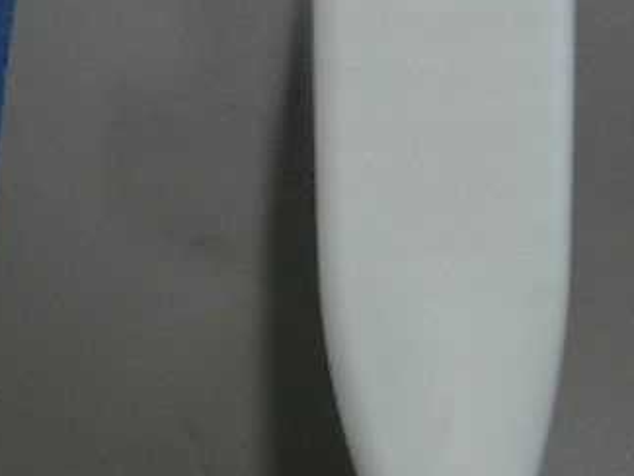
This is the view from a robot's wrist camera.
Of the point at column 248, row 112 and the point at column 357, row 432, which has the smaller depth? Answer: The point at column 357, row 432
At what distance from the camera does the point at column 556, row 412 appear (centimetres)? Answer: 27.3 cm
Find the distance between the point at column 486, row 301 and the camera. (Unit: centimetres) Answer: 11.6 cm
please estimate depth for the point at column 92, row 24
(Unit: centimetres) Answer: 27.2 cm
Tell me the distance from the camera to the point at column 186, row 235. (Unit: centimetres) Answer: 27.7 cm
Checking: how far is the point at column 186, row 235 from the point at column 92, row 24 (centimetres)? Answer: 7.0 cm
the depth at the point at column 590, row 92 (centimetres)? Answer: 26.2 cm
Kindly provide the distance between the point at column 486, row 301 and the point at column 590, row 92. (Unit: centimetres) Answer: 16.6 cm
